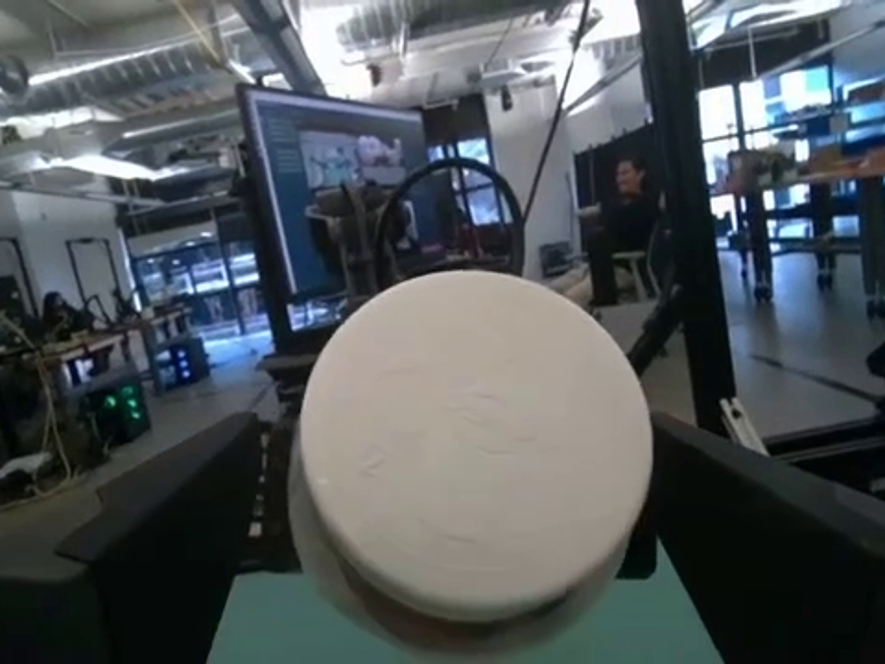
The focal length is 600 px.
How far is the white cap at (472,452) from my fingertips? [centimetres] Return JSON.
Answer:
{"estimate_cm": 2.6}
